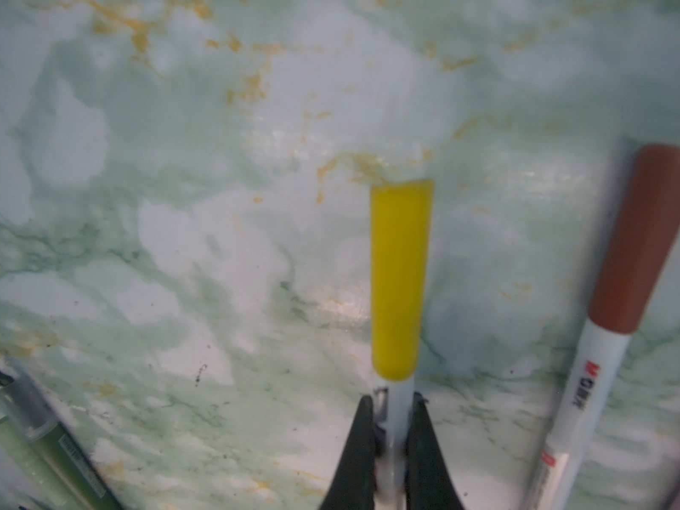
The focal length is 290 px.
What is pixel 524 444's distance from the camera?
94mm

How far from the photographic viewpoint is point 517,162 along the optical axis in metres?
0.066

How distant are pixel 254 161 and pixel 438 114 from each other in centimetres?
5.5

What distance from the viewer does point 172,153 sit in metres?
0.100

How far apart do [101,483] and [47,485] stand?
2.4 cm

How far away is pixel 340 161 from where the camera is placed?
8.1cm

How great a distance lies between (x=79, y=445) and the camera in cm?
18.8

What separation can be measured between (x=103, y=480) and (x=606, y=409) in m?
0.261

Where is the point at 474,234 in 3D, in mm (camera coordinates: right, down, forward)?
(38, -5, 75)

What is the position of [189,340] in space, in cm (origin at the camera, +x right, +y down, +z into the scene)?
(-6.0, 3.2, 12.8)

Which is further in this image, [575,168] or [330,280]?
[330,280]

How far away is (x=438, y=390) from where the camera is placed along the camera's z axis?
9.7 cm

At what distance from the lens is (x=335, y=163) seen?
0.082 meters

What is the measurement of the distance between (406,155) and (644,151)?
0.055m

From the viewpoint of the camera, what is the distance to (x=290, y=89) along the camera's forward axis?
80 millimetres

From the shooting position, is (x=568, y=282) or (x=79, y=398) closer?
(x=568, y=282)

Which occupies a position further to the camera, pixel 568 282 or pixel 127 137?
pixel 127 137
